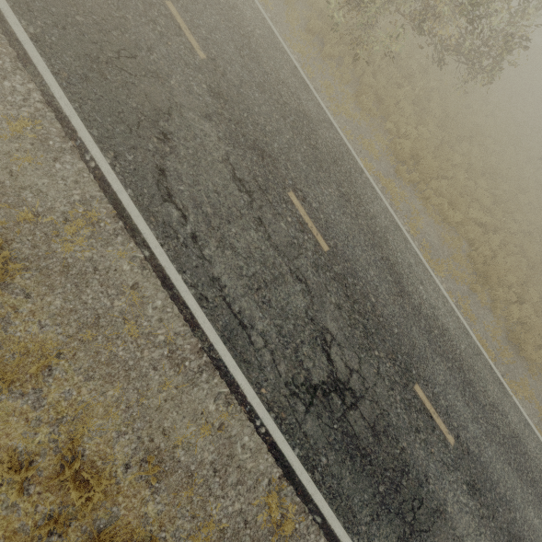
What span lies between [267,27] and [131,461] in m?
12.1

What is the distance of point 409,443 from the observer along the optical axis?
6892 mm

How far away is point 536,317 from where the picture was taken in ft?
40.0

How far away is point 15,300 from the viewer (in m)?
4.41

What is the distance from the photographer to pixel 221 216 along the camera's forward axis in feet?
20.8

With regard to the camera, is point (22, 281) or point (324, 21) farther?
point (324, 21)

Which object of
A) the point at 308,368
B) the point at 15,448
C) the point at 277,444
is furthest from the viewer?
the point at 308,368

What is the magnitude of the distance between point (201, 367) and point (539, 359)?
12.1m

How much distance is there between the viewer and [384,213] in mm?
9386

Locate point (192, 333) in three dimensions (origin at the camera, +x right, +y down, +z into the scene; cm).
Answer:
(-146, 117, 549)

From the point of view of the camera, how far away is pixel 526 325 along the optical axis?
38.7 feet

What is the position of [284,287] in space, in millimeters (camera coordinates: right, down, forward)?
(302, 368, 6550)

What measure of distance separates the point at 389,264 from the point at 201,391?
6.22 m

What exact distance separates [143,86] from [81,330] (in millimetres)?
5289

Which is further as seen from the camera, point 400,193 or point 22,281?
point 400,193

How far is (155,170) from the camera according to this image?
5950 mm

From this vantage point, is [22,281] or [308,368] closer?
[22,281]

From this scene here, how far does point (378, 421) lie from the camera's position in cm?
666

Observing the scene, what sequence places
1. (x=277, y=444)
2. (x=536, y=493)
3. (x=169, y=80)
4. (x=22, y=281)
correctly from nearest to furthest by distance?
(x=22, y=281) < (x=277, y=444) < (x=169, y=80) < (x=536, y=493)

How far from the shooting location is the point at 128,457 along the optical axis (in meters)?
4.50

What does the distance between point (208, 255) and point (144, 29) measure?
5.70 m

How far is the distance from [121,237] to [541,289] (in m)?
16.9

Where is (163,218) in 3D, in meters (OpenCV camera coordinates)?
(-2.12, -1.03, 5.74)
